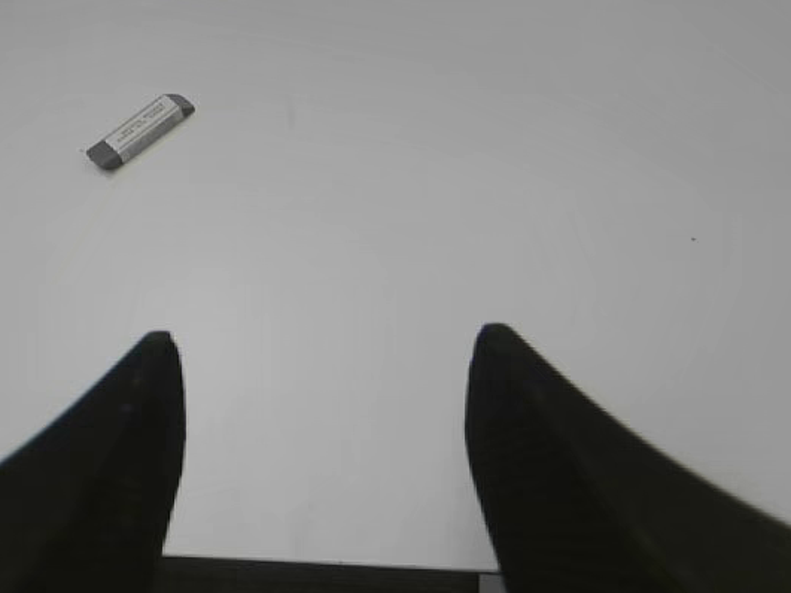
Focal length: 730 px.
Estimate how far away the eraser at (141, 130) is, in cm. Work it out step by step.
Actual size ≈ 6.3 cm
Endpoints: (95, 165), (185, 98)
Size in pixels = √((185 − 95)² + (165 − 98)²) = 112 px
Distance from the camera = focal length × actual size ÷ size in pixels = 730 × 6.3 ÷ 112 = 41.1 cm
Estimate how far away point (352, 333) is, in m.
0.357
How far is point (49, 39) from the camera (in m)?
0.458
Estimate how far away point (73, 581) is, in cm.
7.3
